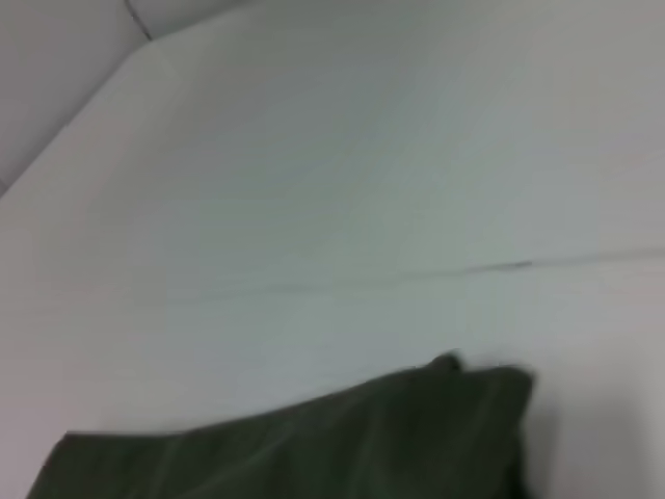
Q: the depth at point 559,431 (cm)?
A: It's about 26.4 centimeters away.
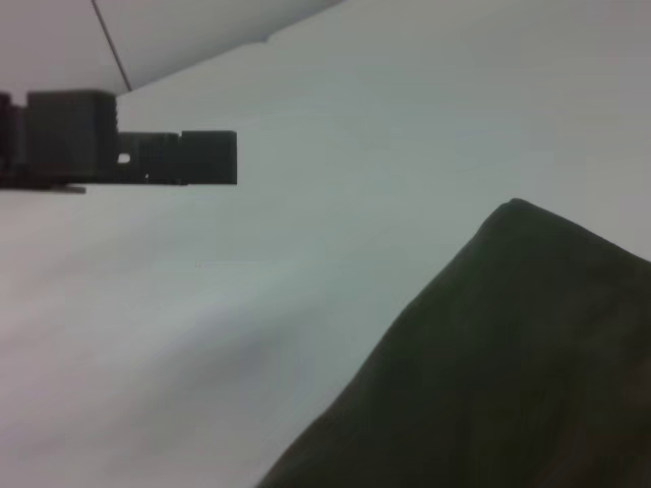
Q: the depth at point 144,424 (cm)?
A: It's about 28.9 centimeters away.
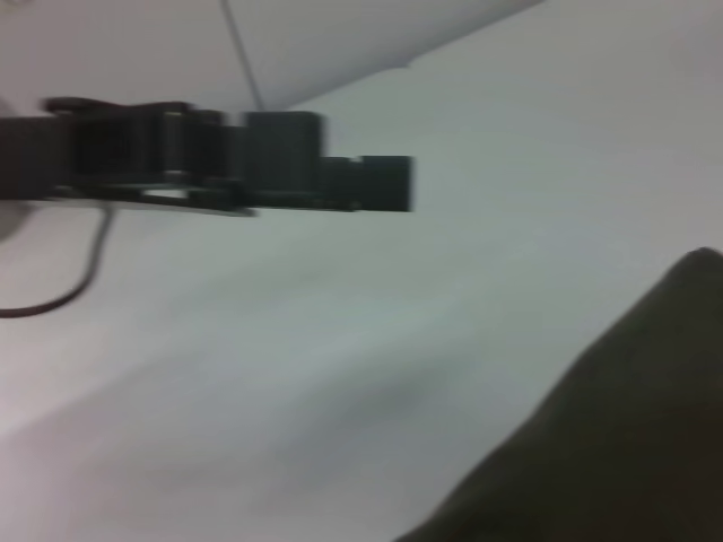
Q: the depth at point 160,490 (cm)?
A: It's about 31.6 centimeters away.
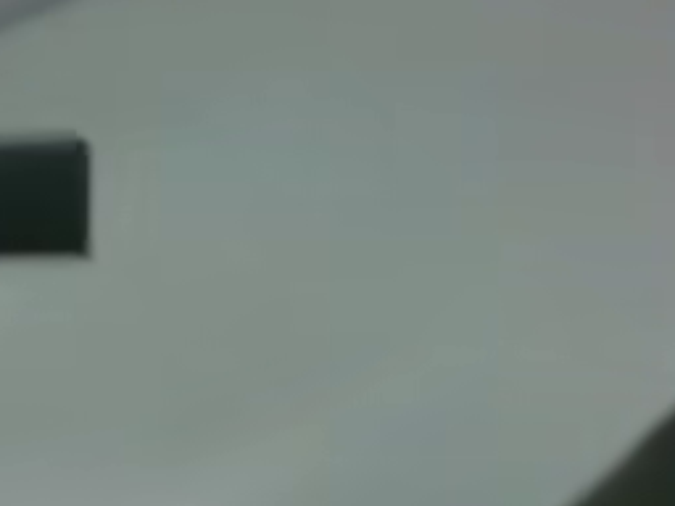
Q: the depth at point 518,235 (cm)?
A: It's about 49.5 centimeters away.
